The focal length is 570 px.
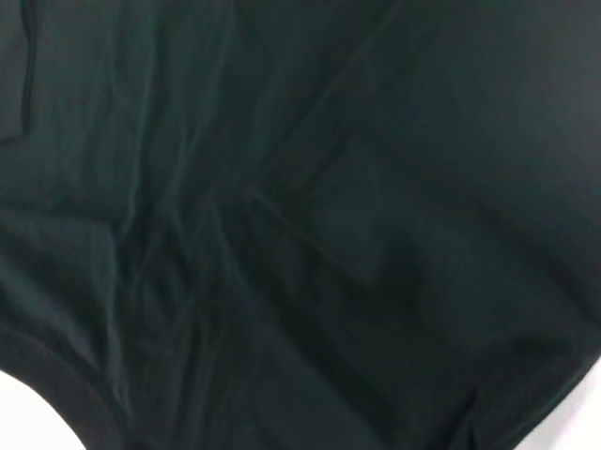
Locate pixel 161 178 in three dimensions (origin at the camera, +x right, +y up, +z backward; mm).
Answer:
(-72, 24, -283)

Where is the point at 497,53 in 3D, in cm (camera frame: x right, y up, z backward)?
(7.3, 6.6, -22.0)

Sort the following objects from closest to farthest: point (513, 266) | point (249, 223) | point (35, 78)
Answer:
point (513, 266) → point (249, 223) → point (35, 78)

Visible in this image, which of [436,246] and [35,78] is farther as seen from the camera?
[35,78]

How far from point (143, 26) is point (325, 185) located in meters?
0.150

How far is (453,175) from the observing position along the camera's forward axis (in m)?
0.217

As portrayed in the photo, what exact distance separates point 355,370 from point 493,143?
100 mm

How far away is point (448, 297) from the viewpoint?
209 mm

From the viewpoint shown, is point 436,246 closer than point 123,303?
Yes

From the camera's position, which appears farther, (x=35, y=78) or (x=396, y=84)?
(x=35, y=78)

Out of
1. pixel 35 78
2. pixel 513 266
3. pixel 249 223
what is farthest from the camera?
pixel 35 78

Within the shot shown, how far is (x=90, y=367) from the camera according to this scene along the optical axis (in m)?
0.274

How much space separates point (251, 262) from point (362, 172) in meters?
0.062

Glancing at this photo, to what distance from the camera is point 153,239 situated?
0.907ft

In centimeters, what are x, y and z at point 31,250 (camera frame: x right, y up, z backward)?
(-14.9, -1.3, -31.1)

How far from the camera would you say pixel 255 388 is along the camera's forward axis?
0.234m

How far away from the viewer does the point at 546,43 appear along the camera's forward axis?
0.213m

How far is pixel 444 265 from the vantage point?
21.2 cm

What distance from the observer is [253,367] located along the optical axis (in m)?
0.236

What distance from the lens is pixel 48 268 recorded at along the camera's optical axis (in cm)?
30.2

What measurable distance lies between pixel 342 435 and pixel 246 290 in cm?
7.1

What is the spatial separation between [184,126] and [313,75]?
7.2 centimetres

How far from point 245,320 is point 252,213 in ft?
0.156
